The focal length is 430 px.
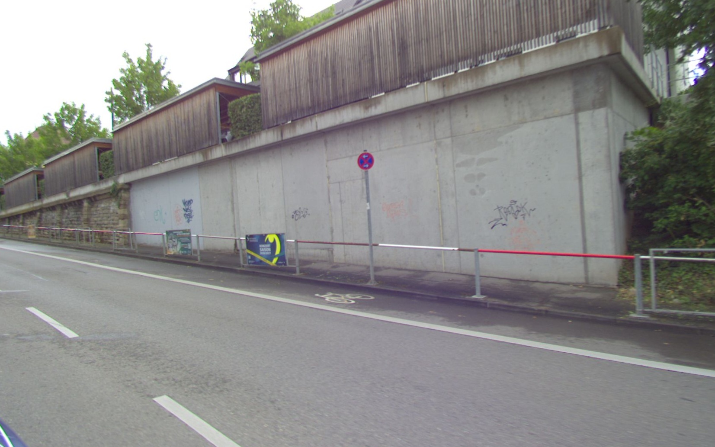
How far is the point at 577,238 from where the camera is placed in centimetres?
881

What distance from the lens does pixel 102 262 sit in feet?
54.1

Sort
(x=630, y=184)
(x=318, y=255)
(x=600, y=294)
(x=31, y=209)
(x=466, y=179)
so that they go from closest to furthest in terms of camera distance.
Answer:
(x=600, y=294) < (x=630, y=184) < (x=466, y=179) < (x=318, y=255) < (x=31, y=209)

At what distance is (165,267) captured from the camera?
46.9ft

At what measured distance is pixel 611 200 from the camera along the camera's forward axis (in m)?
9.05

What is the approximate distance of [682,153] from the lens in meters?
8.67

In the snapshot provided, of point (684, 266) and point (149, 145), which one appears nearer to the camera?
point (684, 266)

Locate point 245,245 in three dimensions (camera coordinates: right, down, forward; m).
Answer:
(-3.43, 0.63, 13.04)

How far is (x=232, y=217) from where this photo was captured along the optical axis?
1622cm

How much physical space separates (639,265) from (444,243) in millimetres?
3909

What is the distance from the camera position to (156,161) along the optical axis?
19750mm

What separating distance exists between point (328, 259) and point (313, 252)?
656 mm

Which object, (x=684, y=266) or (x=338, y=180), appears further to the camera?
(x=338, y=180)

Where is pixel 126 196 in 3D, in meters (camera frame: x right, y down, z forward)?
(-12.29, -1.40, 22.57)

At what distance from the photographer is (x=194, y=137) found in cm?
1748

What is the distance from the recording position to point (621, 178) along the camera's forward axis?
9104 millimetres

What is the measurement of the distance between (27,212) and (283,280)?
34.3 meters

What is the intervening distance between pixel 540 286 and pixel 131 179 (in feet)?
65.2

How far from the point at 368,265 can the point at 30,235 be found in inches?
1160

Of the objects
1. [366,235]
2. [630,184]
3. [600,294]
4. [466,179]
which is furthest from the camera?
[366,235]

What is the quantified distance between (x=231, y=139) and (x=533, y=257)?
36.0ft

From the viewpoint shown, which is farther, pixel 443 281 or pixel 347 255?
pixel 347 255

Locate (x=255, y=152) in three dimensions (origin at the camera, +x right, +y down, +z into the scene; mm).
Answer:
(-3598, -2416, 15070)
